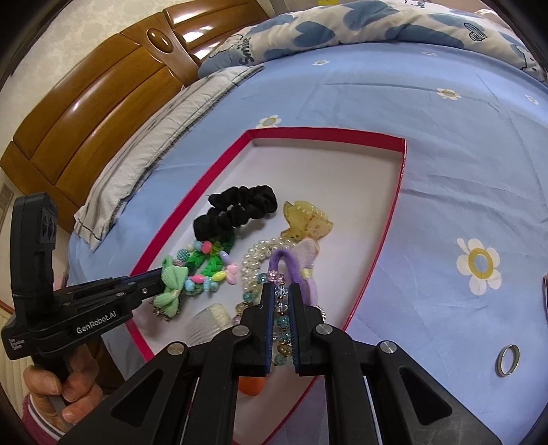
### Guess how far the surface at (156, 137) is from the lens. Use centimetres.
The surface at (156, 137) sits about 43.0 cm away.

### The surface at (232, 279) is how far from the camera? Use centimetres.
It's about 17.4 cm away.

### How far into the scene is the surface at (122, 193), counting from the camera? Use centimetres.
Maybe 38.4 cm.

### the surface at (224, 118) further from lens than the surface at (308, 244)
yes

